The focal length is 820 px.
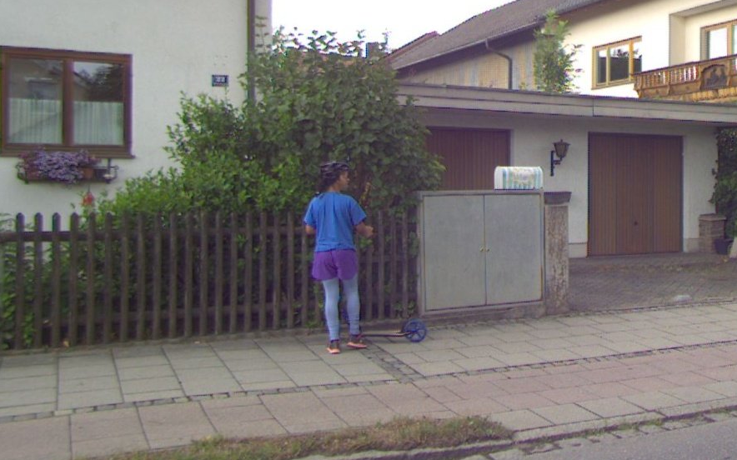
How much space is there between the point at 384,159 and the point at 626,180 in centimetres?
913

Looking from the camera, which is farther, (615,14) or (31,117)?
(615,14)

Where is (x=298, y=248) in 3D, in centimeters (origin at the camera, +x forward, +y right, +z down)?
(745, -58, 15)

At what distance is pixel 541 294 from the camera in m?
8.28

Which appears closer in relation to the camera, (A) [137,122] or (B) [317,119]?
(B) [317,119]

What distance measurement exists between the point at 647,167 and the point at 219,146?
34.2ft

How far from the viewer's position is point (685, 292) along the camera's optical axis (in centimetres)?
903

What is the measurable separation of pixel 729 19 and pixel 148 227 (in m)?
18.4

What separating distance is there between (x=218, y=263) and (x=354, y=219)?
1328 millimetres

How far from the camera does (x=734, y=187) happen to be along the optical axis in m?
15.1

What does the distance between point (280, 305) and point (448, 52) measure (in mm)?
29152

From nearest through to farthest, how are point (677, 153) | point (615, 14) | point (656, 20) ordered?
1. point (677, 153)
2. point (656, 20)
3. point (615, 14)

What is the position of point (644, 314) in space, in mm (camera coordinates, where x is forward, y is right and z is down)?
(7980, 2756, 833)

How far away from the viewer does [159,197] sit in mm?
7247

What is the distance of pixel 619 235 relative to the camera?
15.5 meters

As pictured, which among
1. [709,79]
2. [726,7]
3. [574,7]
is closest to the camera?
[709,79]

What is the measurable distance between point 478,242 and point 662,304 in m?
2.18

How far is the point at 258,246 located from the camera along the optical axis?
301 inches

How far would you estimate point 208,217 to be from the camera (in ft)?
23.7

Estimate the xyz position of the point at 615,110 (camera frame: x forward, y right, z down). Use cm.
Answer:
(1372, 427, -199)

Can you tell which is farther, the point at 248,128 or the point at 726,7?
the point at 726,7

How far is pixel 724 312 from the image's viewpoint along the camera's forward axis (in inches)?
315

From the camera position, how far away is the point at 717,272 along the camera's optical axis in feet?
37.5
